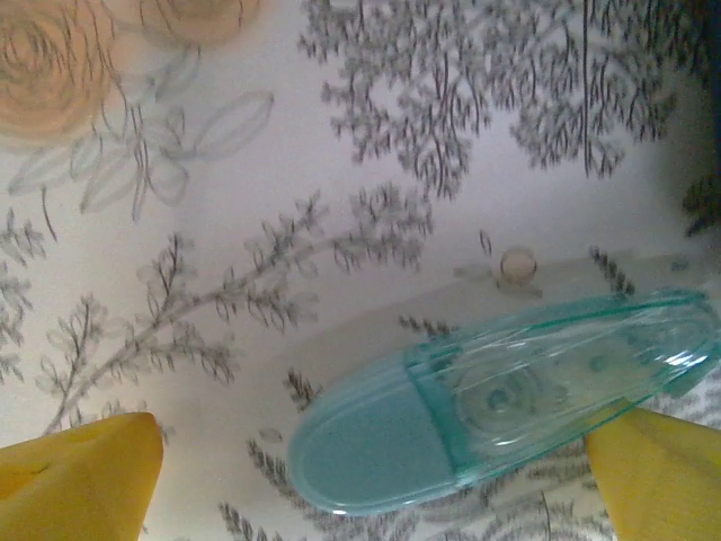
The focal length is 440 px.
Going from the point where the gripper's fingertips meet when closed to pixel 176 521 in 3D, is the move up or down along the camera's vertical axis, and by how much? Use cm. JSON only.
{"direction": "down", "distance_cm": 2.7}

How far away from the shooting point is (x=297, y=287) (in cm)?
9.8

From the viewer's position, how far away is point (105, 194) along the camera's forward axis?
0.10 meters

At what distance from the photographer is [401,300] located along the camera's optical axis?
0.10 m

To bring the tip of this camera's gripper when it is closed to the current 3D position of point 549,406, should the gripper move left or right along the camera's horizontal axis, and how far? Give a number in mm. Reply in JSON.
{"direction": "right", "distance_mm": 34}

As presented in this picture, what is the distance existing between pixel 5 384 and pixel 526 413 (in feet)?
0.40

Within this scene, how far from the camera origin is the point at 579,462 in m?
0.10

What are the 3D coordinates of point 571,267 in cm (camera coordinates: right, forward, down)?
(4.4, 9.3, -0.1)

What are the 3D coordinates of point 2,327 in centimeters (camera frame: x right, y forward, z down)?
(-8.6, 10.4, 1.3)

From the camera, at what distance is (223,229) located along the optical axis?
97 mm

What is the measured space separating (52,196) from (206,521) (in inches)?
3.34

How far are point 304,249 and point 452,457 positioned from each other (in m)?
0.05

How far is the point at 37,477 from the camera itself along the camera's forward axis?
6.8cm

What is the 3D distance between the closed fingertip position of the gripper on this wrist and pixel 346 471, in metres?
0.01

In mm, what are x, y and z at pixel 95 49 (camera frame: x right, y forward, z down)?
(-58, 94, -48)

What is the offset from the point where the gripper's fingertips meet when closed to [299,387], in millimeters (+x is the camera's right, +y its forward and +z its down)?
(-17, 7, -8)

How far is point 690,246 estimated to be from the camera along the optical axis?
91 mm

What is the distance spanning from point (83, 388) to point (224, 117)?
0.07m

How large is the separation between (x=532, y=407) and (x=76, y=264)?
10.4cm

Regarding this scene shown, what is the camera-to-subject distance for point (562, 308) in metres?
0.09

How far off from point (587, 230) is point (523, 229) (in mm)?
13

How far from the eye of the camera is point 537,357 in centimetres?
8.7
